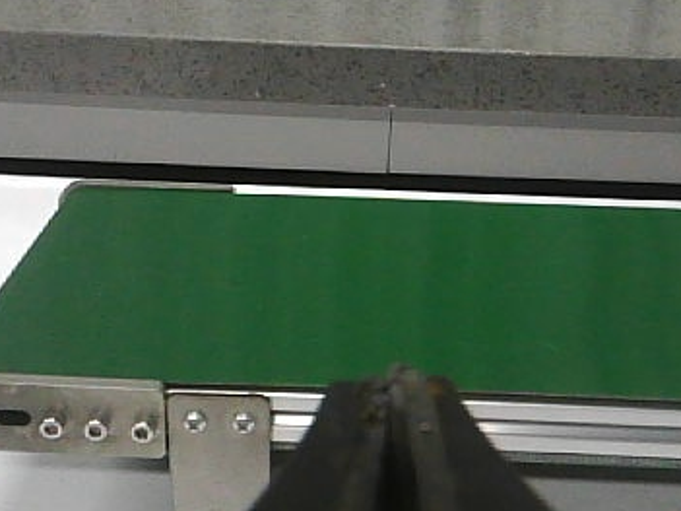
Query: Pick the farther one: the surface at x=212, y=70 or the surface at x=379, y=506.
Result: The surface at x=212, y=70.
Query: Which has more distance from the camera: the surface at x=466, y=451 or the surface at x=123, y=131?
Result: The surface at x=123, y=131.
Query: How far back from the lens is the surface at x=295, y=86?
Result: Approximately 590 millimeters.
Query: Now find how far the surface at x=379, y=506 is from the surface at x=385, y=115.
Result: Approximately 517 millimeters.
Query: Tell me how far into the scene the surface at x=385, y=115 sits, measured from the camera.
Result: Approximately 602 millimeters.
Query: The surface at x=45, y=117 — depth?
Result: Approximately 614 millimeters.
